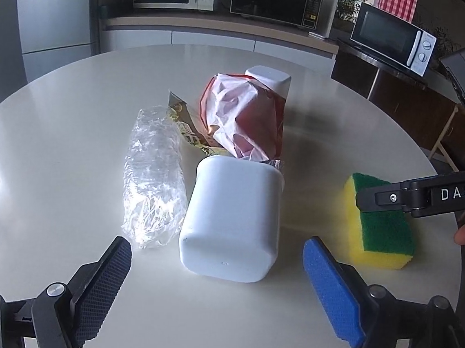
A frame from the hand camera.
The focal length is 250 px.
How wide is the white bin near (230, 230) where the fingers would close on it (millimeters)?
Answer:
That'd be about 51 mm.
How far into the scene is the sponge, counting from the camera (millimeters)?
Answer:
Maybe 162 mm.
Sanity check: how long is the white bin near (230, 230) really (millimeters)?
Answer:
It's about 76 mm long.
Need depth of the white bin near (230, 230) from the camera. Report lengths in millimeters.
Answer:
Approximately 124 mm.
